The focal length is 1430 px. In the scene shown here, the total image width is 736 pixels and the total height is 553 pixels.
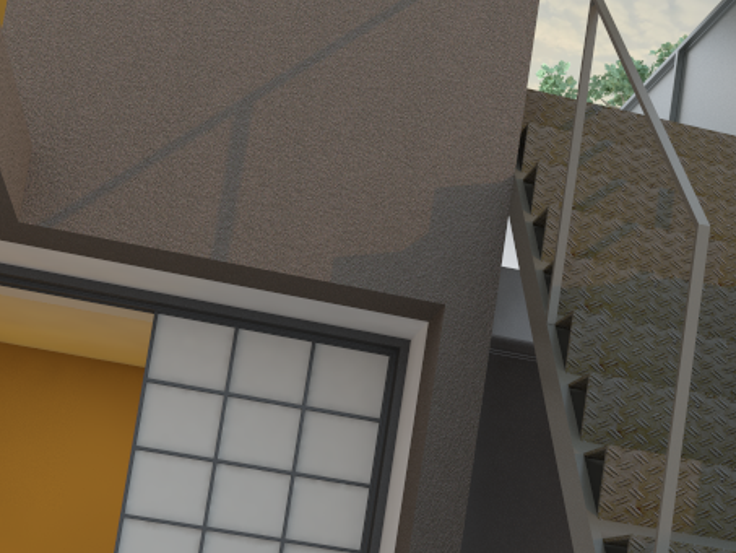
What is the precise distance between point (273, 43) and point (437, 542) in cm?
177

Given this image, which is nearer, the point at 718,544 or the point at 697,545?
the point at 697,545

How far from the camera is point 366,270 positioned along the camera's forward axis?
16.2ft

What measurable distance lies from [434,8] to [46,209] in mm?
1498

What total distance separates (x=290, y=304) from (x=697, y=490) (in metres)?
2.23

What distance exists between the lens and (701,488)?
11.3 feet

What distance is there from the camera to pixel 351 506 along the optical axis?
5523 mm

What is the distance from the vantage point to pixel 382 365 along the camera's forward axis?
18.6ft

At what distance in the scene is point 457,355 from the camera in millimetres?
4913

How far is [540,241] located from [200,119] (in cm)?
120

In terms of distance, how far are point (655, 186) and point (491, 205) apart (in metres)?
0.62

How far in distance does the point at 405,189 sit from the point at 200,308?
0.99 m

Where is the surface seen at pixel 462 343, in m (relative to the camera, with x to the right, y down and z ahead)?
(0.32, 0.23, 4.93)

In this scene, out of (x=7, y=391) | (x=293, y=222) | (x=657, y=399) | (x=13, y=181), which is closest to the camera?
(x=657, y=399)

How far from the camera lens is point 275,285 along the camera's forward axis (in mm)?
5076

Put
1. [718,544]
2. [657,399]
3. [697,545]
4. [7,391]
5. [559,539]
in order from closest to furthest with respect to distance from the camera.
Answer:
1. [697,545]
2. [718,544]
3. [657,399]
4. [559,539]
5. [7,391]

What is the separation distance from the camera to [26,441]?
804cm

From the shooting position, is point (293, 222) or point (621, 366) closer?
point (621, 366)

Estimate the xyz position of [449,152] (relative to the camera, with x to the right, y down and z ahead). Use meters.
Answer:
(0.28, -0.42, 5.07)

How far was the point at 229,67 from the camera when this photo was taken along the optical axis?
5.02 metres

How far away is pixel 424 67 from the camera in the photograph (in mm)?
5119

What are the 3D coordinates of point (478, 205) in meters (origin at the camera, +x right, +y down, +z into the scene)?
(0.38, -0.24, 5.04)

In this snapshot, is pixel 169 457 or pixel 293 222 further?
pixel 169 457
